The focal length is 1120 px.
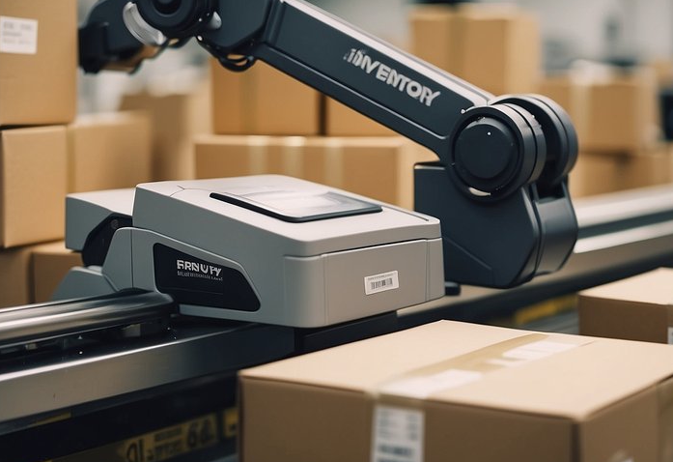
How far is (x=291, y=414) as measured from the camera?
4.20 feet

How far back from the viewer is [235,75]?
3.07 meters

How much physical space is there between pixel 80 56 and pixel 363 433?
58.9 inches

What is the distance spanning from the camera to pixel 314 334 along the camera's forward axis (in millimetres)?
1922

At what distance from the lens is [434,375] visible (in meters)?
1.29

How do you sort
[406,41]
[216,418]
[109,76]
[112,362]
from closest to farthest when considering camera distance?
[112,362], [216,418], [109,76], [406,41]

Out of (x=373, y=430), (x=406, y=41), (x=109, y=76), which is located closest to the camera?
(x=373, y=430)

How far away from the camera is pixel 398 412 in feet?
3.94

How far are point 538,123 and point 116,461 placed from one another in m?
0.95

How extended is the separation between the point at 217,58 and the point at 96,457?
0.81m

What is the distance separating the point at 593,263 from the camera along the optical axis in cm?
283

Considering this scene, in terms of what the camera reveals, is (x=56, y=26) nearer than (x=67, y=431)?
No

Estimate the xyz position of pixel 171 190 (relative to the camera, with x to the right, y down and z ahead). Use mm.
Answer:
(-253, -61, 1732)

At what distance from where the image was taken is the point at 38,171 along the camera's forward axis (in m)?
2.30

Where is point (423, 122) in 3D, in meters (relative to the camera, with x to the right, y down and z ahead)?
(0.16, -0.20, 2.04)

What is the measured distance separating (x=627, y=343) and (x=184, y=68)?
37.6ft

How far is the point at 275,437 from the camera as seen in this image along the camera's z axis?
129 centimetres

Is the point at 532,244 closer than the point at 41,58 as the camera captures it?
Yes

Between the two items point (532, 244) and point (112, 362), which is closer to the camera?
point (112, 362)

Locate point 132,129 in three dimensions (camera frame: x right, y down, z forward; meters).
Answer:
(-0.50, -0.25, 2.79)

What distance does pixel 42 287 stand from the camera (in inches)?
88.8

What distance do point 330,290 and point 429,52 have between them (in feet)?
7.34

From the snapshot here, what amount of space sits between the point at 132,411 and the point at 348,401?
906 millimetres
